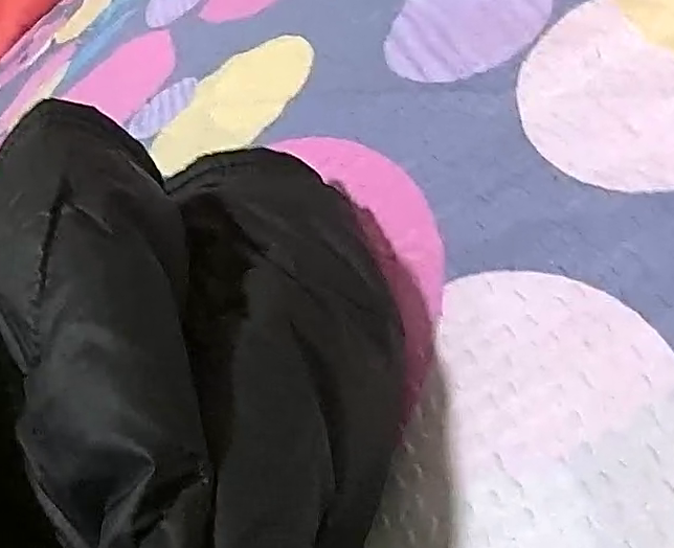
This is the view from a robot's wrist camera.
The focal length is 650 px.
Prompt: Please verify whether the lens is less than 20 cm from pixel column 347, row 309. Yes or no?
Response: Yes

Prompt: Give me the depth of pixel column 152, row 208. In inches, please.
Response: 5.5 in

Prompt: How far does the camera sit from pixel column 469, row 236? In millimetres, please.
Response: 171 mm

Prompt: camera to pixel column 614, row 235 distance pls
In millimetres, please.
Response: 144 mm

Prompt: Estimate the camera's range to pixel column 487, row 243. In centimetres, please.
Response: 16.6 cm

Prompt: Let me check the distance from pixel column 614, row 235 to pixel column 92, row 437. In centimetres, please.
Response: 12.3 cm

